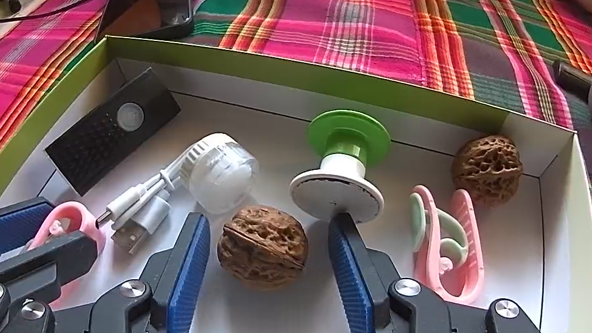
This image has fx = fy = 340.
Assuming the lens faces south, is the pink clip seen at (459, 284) east or west of the brown walnut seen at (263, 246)?
(1) west
(2) east
1
If the pink clip were shoved to the right across the picture, would it head toward the edge or the middle?
(1) the middle
(2) the edge
2
